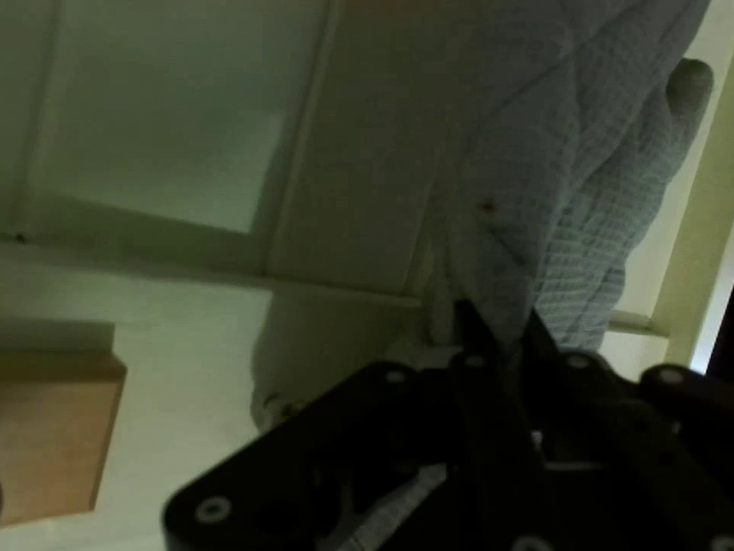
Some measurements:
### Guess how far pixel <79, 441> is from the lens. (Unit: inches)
That's 5.8 in.

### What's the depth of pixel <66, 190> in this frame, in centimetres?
Pixel <66, 190> sits about 16.1 cm away.

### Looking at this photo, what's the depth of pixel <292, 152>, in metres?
Its depth is about 0.206 m.

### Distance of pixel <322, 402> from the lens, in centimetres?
About 11.1 cm.

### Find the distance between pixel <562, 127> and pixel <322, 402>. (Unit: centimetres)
Best guess: 9.5 cm.

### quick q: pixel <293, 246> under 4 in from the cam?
no

